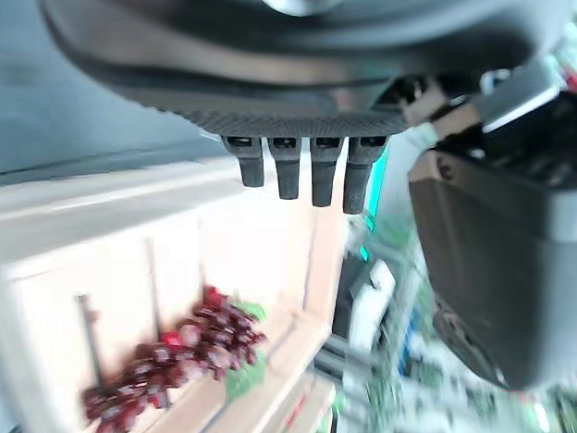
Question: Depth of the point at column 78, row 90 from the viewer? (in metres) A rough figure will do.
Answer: 0.26

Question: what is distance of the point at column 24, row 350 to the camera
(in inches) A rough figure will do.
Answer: 9

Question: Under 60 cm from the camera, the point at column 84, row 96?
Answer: yes

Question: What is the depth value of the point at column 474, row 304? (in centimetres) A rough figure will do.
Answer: 8

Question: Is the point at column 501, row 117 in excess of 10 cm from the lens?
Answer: no

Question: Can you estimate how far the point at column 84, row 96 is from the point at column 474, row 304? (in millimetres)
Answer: 330

